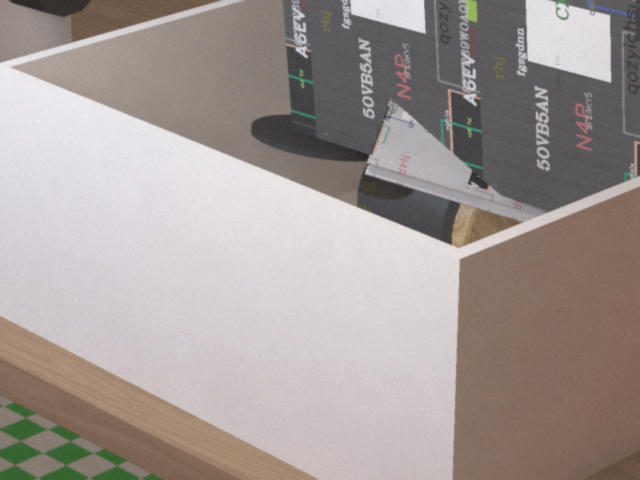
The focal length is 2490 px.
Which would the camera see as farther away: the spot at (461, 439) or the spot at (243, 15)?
the spot at (243, 15)
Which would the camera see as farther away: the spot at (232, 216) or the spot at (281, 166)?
the spot at (281, 166)
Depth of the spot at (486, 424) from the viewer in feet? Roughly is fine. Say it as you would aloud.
four feet
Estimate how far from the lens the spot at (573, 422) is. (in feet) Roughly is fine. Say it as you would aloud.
five feet
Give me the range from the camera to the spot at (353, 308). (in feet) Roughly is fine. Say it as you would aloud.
four feet
